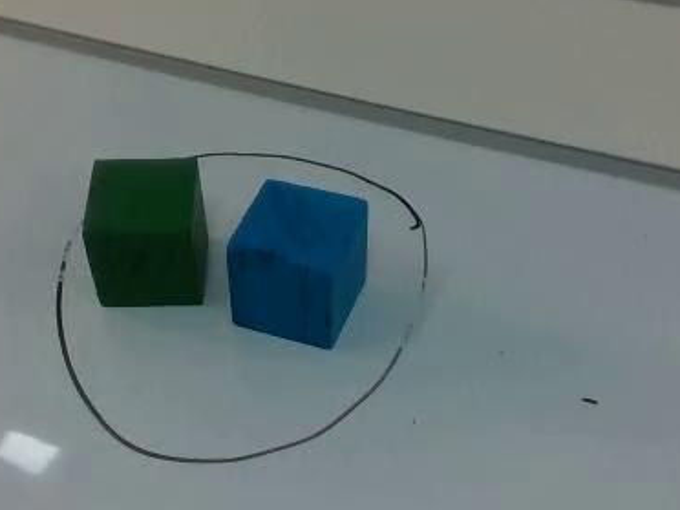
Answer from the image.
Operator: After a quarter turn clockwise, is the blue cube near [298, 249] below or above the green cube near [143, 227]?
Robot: below
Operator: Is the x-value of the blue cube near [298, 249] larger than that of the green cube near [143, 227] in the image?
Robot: yes
